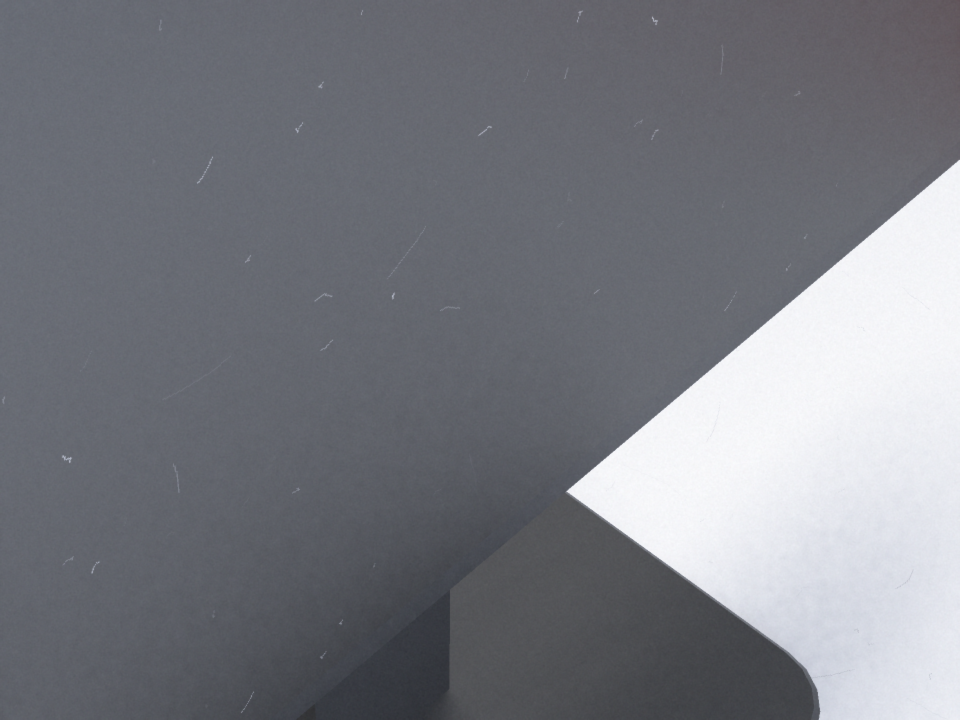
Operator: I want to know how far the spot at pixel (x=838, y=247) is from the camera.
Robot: Its depth is about 929 millimetres.
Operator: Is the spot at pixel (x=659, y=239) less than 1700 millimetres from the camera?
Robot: Yes
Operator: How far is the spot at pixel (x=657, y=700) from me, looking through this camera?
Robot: It's roughly 908 millimetres from the lens.
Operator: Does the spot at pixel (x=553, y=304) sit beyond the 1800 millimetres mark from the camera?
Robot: No
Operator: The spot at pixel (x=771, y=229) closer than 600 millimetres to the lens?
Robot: No
